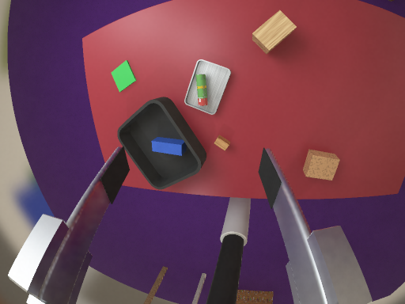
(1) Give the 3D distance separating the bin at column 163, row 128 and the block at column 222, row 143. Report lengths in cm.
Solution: 16.0 centimeters
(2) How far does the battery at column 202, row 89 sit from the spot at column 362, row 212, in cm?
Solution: 202.8 centimeters
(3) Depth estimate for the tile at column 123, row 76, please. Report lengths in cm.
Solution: 42.5 centimeters
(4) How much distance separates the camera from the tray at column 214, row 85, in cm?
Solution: 38.2 centimeters
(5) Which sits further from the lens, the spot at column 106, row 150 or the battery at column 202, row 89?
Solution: The spot at column 106, row 150
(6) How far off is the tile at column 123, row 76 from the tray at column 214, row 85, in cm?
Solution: 24.8 centimeters
